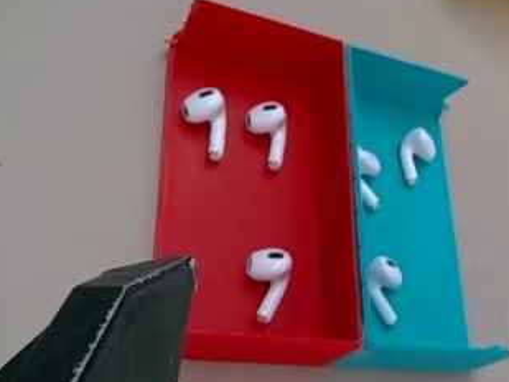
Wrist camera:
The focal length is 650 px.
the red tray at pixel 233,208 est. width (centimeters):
8.0
